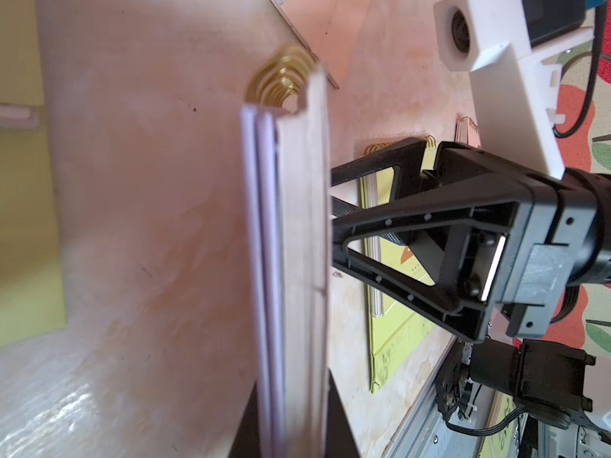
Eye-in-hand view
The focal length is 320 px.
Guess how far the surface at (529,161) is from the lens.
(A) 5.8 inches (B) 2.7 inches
(A)
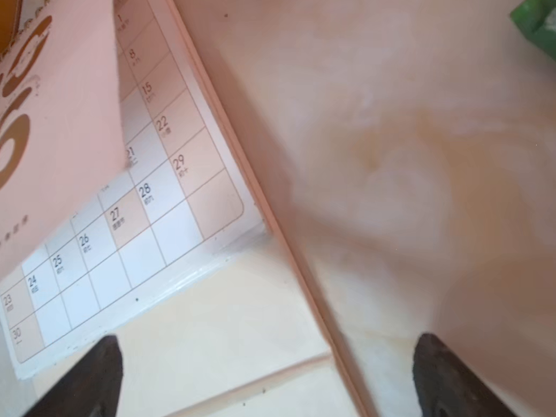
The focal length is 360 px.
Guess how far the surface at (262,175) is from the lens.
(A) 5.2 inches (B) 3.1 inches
(A)
